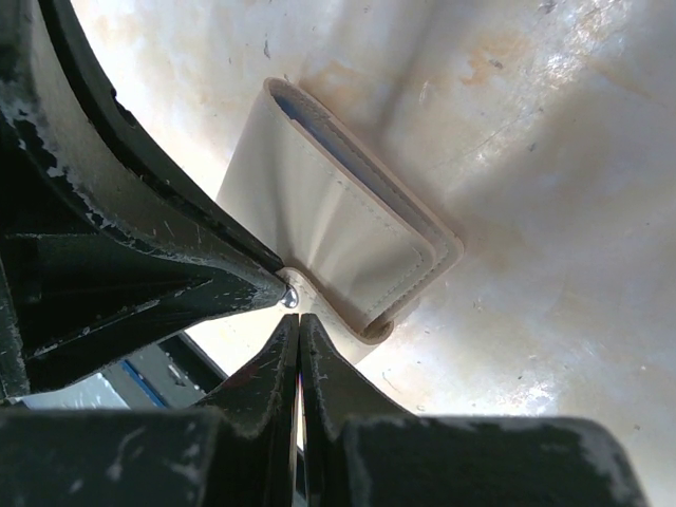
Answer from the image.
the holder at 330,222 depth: 14 centimetres
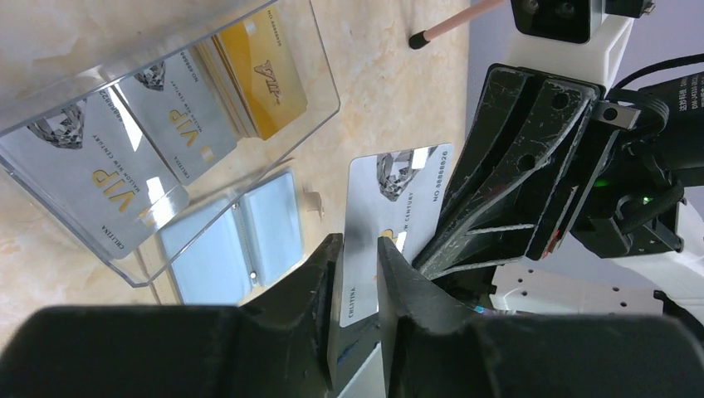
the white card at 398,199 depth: 15 centimetres
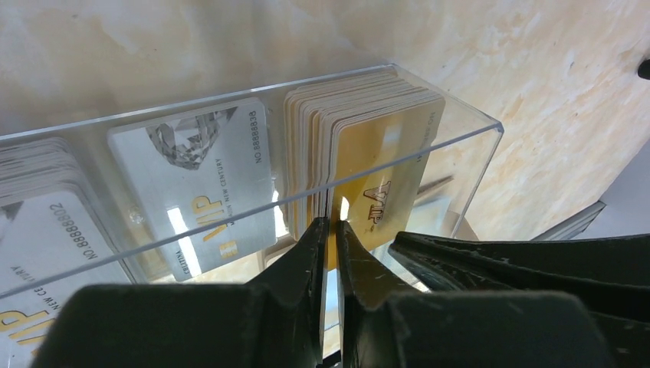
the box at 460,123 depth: 22 centimetres
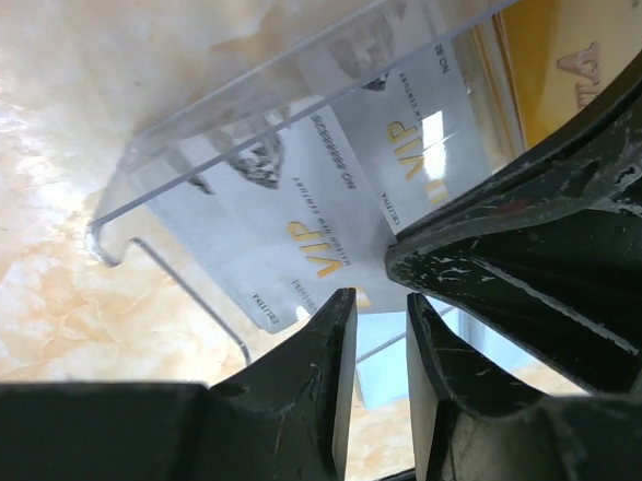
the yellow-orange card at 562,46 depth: 15 centimetres
